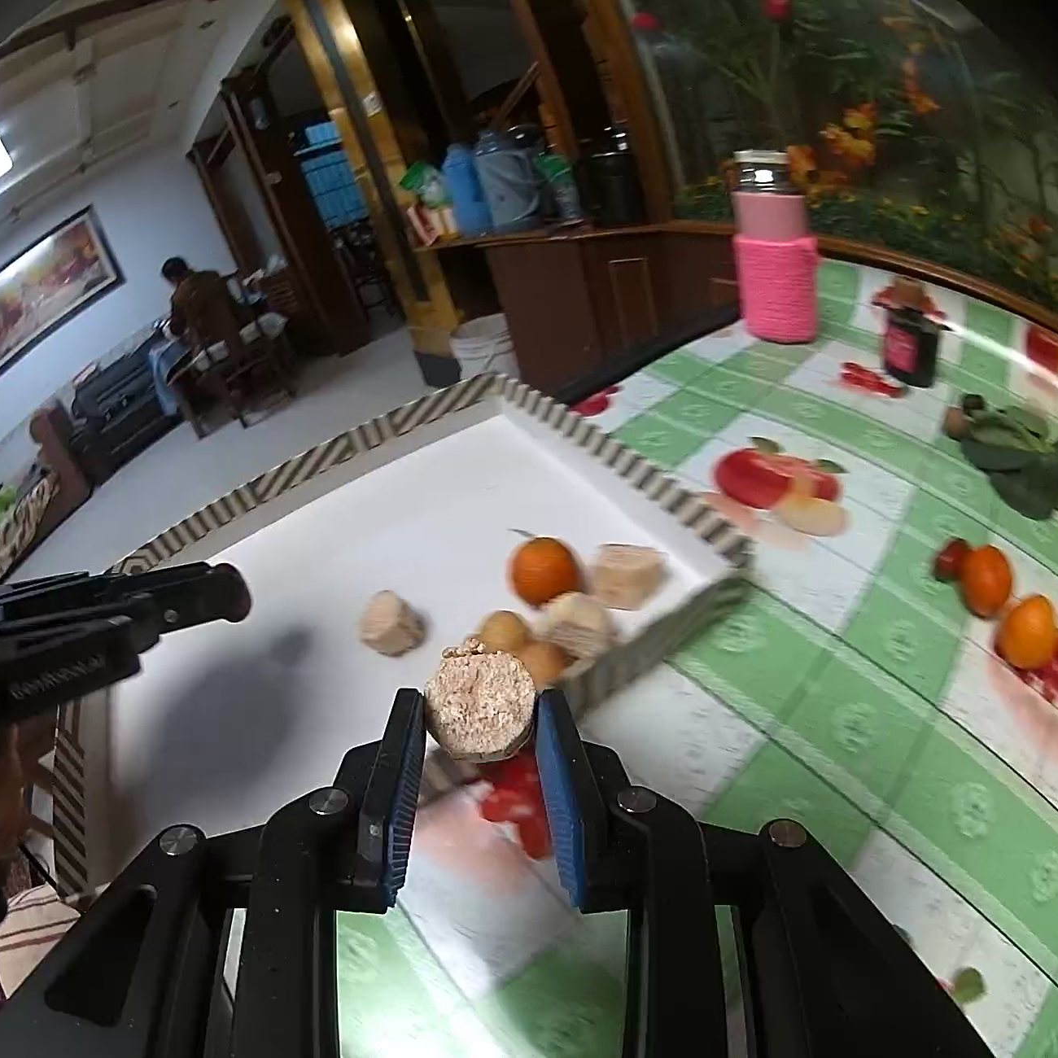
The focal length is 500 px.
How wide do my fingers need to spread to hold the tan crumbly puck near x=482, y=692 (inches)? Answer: 1.1in
